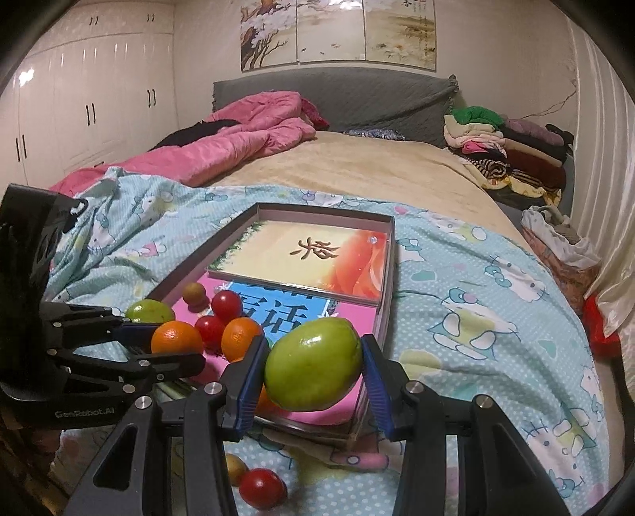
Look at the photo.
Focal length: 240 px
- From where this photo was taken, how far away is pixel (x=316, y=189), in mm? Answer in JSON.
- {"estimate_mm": 515}
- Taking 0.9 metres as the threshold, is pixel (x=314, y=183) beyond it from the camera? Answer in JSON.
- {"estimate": false}
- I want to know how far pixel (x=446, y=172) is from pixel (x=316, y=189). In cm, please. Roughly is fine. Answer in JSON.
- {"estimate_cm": 54}
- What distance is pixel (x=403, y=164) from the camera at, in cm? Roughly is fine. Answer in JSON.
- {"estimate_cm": 76}
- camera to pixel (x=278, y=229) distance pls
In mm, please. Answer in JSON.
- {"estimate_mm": 346}
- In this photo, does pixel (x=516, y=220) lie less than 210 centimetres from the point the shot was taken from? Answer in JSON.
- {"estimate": true}
